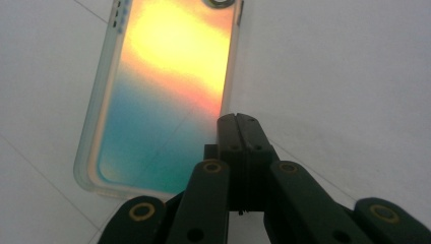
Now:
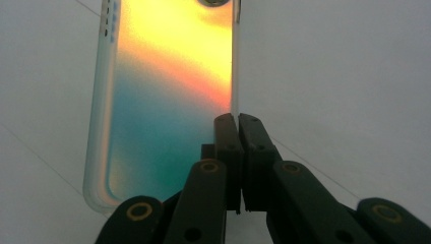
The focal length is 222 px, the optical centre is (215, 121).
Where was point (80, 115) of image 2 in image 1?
[58, 106]
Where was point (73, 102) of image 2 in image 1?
[52, 92]
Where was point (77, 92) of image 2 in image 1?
[56, 82]
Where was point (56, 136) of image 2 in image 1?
[33, 128]
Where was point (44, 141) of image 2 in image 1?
[21, 133]
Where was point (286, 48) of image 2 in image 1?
[272, 35]
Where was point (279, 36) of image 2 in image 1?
[265, 23]
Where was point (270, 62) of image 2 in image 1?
[256, 50]
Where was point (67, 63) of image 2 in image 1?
[47, 53]
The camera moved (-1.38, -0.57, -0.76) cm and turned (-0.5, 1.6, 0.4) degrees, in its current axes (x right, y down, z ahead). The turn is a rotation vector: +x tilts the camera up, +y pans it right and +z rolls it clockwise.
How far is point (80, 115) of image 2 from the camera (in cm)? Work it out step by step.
In image 1: (58, 106)
Lens distortion: small
Corrected for the turn = (58, 106) rotated by (0.5, -1.6, -0.4) degrees = (48, 105)
Disparity in x = 48 - 80 = -32 px
Pixels from centre = 48 - 215 = -167 px
Depth = (focal length * move right - pixels from centre * move ahead) / disparity = (222 * (-1.38) - (-167) * (-0.76)) / (-32) = (-306.36 - 126.92) / (-32) = -433.28 / (-32) = 13.5 cm
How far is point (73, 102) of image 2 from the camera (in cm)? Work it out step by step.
In image 1: (52, 92)
Lens distortion: small
Corrected for the turn = (52, 92) rotated by (0.5, -1.6, -0.4) degrees = (42, 91)
Disparity in x = 42 - 73 = -31 px
Pixels from centre = 42 - 215 = -173 px
Depth = (focal length * move right - pixels from centre * move ahead) / disparity = (222 * (-1.38) - (-173) * (-0.76)) / (-31) = (-306.36 - 131.48) / (-31) = -437.84 / (-31) = 14.1 cm
